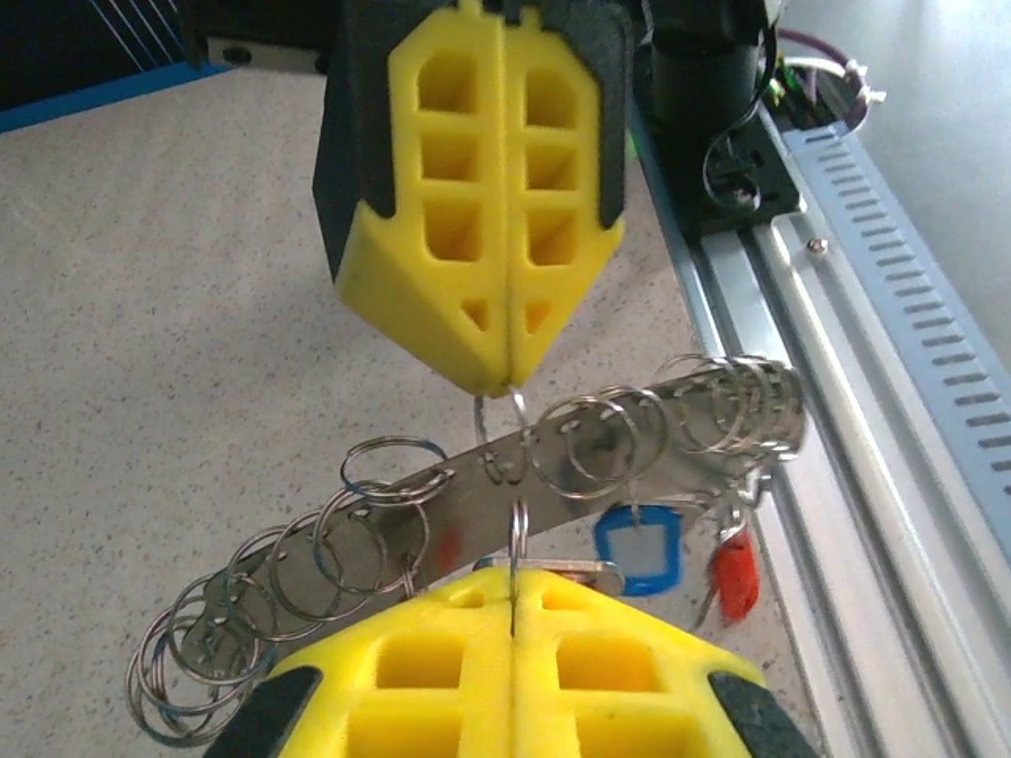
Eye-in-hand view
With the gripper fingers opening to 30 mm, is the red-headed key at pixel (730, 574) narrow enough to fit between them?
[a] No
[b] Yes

b

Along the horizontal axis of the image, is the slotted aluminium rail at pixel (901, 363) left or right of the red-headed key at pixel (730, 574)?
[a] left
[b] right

b

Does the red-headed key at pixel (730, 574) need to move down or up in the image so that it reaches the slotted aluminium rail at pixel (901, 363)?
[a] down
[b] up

b

